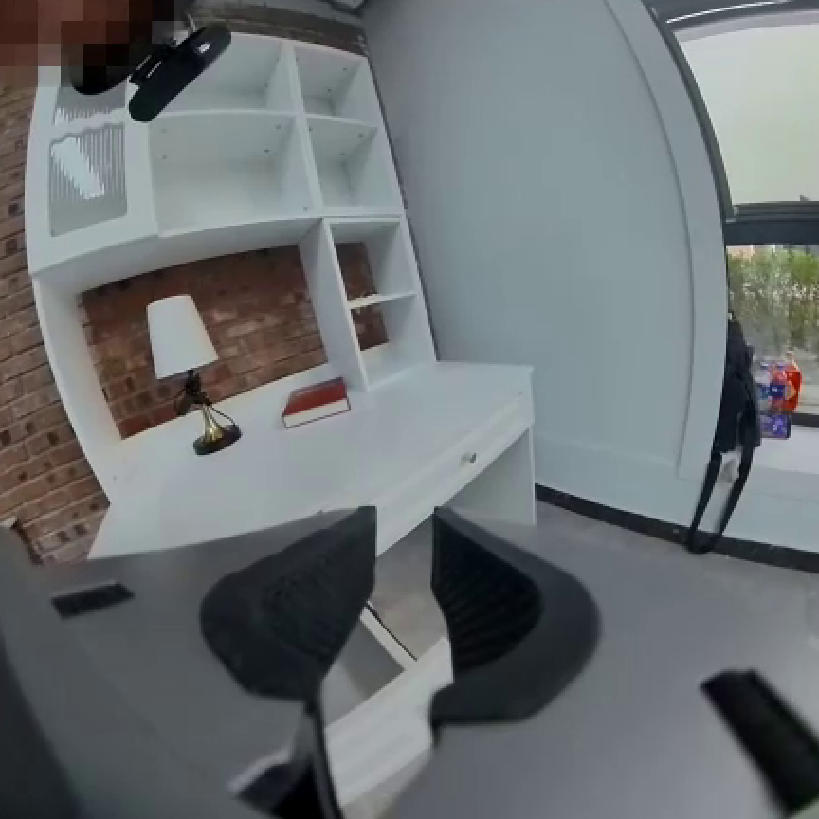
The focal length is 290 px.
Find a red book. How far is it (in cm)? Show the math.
Location: (317, 400)
Edge pixels: (282, 412), (346, 393)
Size in pixels = sqrt((346 - 282)^2 + (412 - 393)^2) = 67 px
Real size ≈ 17.8 cm
Depth = focal length * real size / size in pixels = 290 * 17.8 / 67 = 77.0 cm
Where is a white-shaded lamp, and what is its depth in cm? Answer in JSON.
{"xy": [182, 347], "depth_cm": 56.3}
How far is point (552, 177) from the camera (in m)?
0.741
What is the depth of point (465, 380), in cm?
78.5
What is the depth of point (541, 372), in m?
1.010
